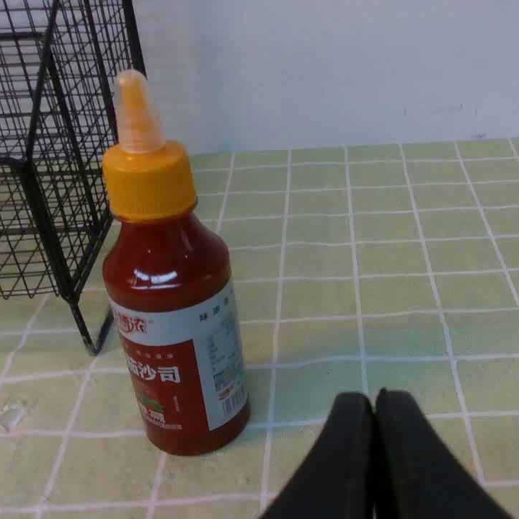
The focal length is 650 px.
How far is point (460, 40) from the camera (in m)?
0.533
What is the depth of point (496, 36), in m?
0.533
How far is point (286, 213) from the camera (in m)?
0.481
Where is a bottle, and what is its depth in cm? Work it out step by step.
Position in the image: (174, 287)
Endpoints: (103, 279), (227, 246)
Size in pixels = √((227 - 103)² + (279 - 246)²) = 128 px
True size ≈ 5.1 cm
Distance from the camera = focal length × true size / size in pixels = 650 × 5.1 / 128 = 25.9 cm
